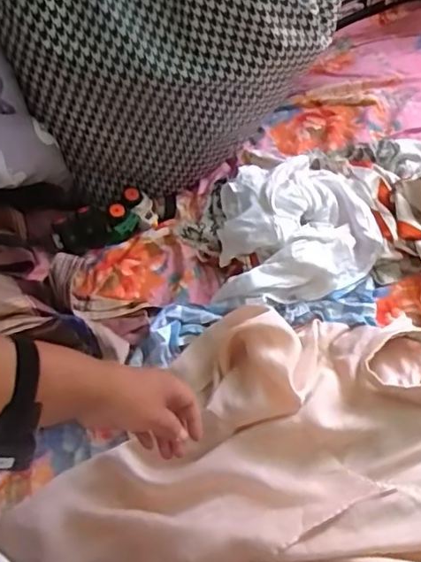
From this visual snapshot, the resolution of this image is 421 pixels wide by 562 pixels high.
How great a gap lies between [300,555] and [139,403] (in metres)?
0.335

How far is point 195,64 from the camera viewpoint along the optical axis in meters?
0.945

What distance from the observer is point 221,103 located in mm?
1011

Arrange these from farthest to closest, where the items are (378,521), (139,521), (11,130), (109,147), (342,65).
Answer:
(342,65), (109,147), (11,130), (139,521), (378,521)

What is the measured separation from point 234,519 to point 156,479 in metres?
0.133

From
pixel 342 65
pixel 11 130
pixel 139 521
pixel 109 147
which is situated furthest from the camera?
pixel 342 65

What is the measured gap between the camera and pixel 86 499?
892mm

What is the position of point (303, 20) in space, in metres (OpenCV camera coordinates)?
(0.161, -0.450, 0.938)

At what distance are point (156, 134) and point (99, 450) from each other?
54.3 centimetres

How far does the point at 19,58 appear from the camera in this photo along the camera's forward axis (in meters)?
0.965

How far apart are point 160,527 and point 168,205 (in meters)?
0.614

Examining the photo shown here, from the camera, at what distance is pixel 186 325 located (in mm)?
1012

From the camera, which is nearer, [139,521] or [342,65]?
[139,521]

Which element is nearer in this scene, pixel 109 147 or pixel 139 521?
pixel 139 521

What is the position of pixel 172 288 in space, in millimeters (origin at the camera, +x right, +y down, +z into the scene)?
(-69, 8, 1107)

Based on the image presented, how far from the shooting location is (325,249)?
40.01 inches

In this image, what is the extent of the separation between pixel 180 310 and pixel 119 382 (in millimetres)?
453

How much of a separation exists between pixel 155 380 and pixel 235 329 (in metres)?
0.345

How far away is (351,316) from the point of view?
1.017m

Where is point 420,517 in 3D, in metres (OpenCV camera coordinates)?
(0.257, 0.280, 0.738)

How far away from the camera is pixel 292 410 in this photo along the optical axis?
0.883 meters

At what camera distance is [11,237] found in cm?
113.2
